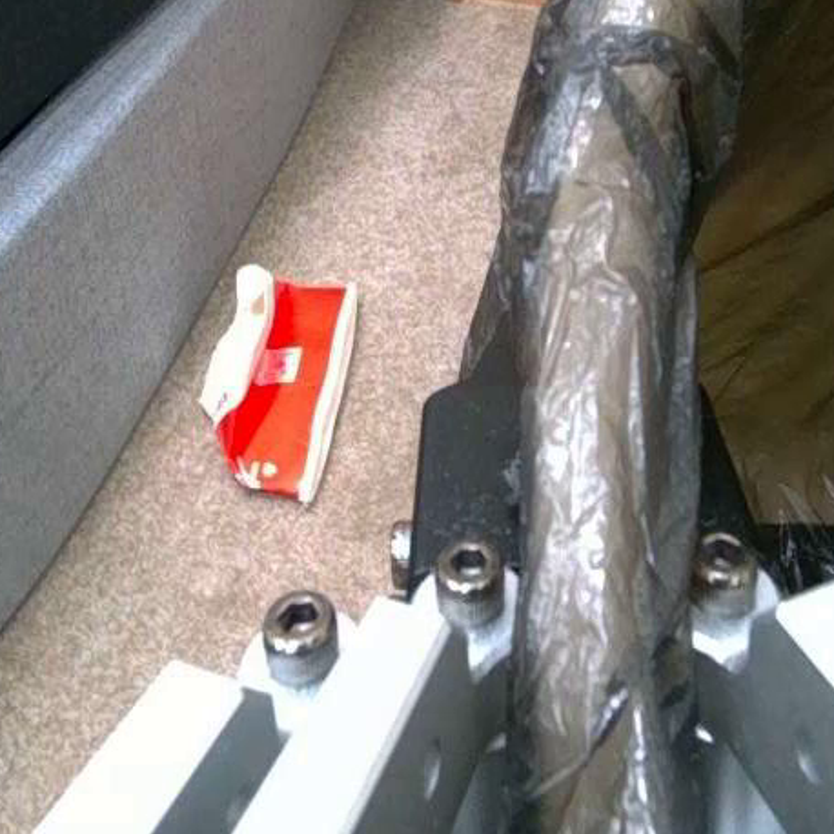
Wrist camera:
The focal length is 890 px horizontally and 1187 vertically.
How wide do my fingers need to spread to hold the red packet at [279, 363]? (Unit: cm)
Approx. 9.6 centimetres.

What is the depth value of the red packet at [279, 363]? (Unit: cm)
Approx. 65.3 centimetres.

